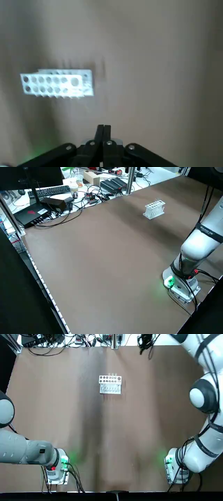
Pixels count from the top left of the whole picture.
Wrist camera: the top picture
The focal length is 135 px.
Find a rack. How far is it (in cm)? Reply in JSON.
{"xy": [57, 85], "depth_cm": 43.3}
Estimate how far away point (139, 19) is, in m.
0.419
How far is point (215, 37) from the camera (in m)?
0.390
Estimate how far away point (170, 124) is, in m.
0.491
